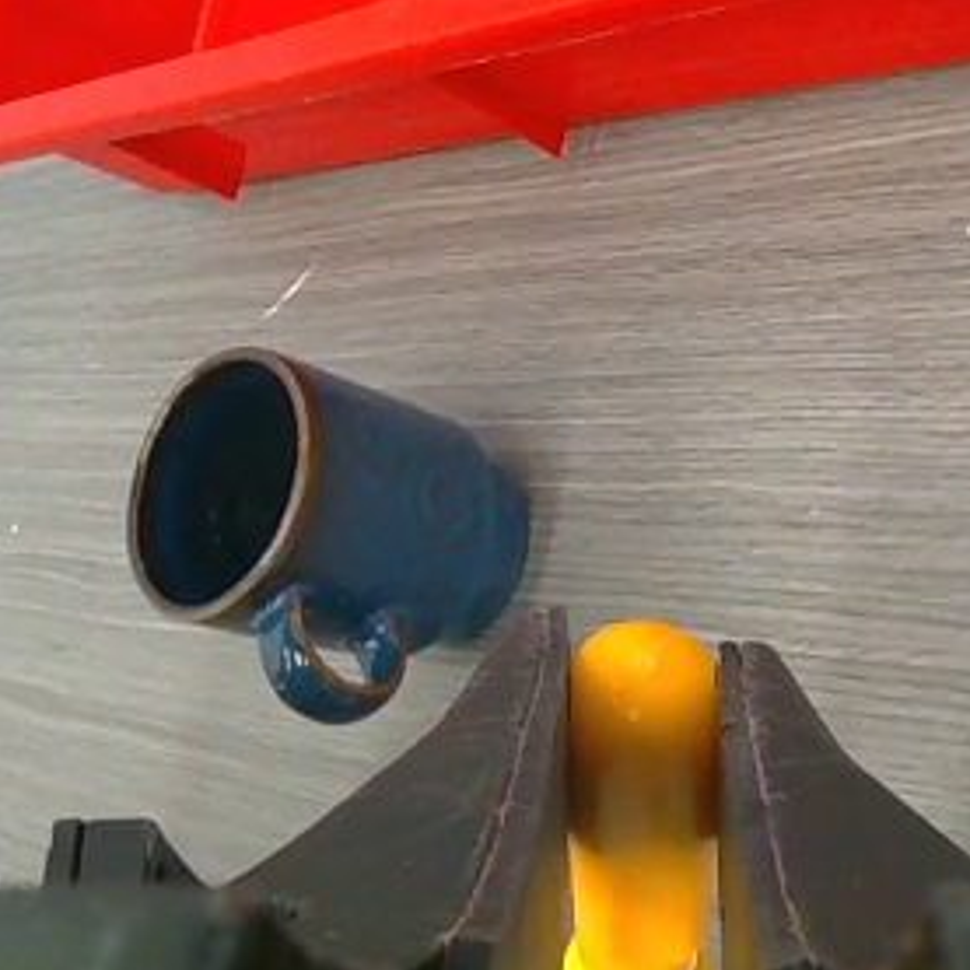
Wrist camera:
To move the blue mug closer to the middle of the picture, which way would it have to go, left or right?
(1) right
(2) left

(1) right

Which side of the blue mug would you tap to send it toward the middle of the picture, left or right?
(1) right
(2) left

(2) left

